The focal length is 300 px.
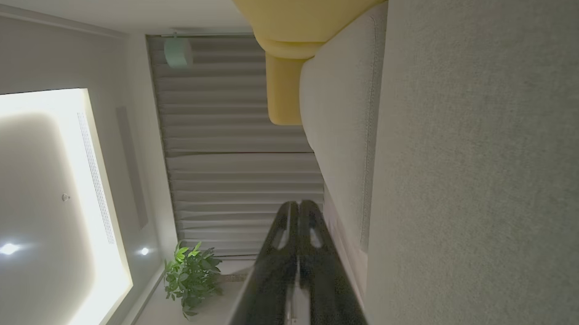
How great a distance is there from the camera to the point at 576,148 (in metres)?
0.123

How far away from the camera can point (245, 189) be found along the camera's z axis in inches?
162.07

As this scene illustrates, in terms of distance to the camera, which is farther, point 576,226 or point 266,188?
point 266,188

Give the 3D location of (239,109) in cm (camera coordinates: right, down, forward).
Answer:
(-62.7, -65.3, 385.7)

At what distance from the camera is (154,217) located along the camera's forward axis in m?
4.197

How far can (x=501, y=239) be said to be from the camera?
16.3cm

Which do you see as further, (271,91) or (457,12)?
(271,91)

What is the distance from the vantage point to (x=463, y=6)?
0.206 meters

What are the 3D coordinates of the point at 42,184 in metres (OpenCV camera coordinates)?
(-1.907, 0.170, 2.325)

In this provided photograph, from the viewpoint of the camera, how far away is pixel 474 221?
0.187m

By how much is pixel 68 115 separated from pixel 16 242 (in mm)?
1119

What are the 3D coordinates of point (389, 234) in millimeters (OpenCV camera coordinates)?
(114, 82, 337)

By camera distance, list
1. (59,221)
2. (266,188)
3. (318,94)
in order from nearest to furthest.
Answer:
(318,94) → (59,221) → (266,188)

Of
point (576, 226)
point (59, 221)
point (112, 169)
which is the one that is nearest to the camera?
point (576, 226)

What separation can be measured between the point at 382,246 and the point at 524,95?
25.1cm

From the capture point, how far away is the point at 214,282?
366.0cm

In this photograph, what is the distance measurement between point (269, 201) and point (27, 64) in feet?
9.196

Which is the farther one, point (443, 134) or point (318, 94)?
point (318, 94)

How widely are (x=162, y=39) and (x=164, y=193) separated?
191.7 centimetres

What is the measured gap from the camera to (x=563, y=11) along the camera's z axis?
0.428 feet

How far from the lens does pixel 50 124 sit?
2.454 m

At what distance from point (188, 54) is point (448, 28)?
134.70 inches

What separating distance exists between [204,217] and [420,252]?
425.2cm
